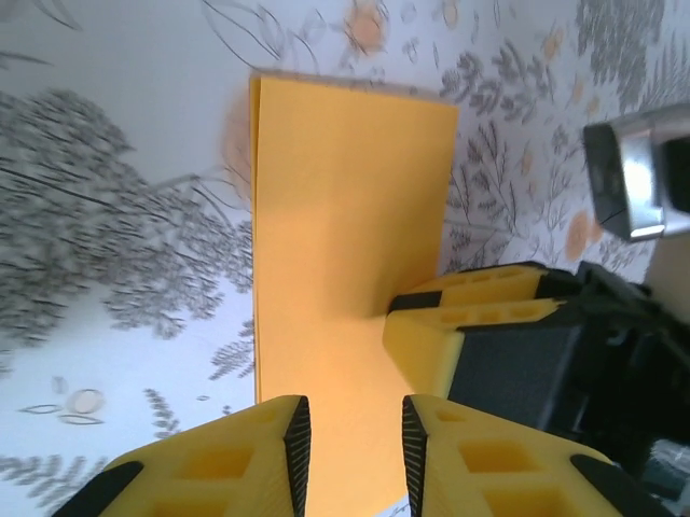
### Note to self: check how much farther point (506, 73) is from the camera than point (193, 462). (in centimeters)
13.8

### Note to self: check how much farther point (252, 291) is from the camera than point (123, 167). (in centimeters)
3.3

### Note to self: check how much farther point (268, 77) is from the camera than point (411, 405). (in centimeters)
4.0

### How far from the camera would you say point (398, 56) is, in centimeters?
15.8

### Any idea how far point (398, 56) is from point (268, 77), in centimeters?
5.7

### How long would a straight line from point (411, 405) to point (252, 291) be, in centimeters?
7.1

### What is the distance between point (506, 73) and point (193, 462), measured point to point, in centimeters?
21.3

